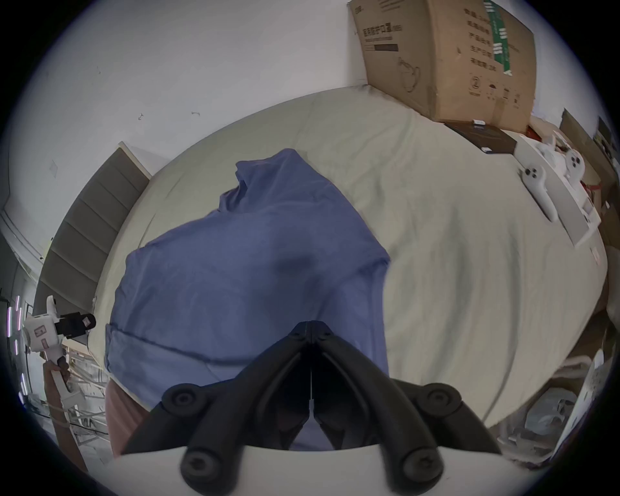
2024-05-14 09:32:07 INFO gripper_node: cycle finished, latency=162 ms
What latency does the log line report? 162 ms
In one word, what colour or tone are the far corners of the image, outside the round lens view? Black
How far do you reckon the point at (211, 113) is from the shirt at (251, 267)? About 1012 mm
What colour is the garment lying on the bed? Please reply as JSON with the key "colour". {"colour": "blue"}
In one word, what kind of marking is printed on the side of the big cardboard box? Text
